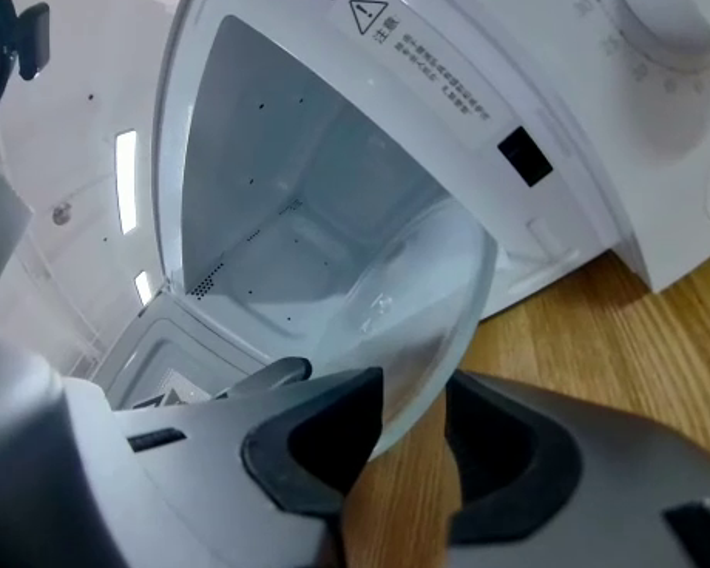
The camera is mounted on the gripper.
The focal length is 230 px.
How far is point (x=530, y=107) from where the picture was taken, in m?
0.049 m or so.
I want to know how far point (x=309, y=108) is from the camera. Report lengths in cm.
Somewhere near 23.4 cm.
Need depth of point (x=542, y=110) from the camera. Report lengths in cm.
Looks like 4.8 cm.
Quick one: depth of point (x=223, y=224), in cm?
26.1 cm.
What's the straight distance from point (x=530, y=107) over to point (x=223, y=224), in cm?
Estimated: 29.9 cm.
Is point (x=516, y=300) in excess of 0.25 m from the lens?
No.
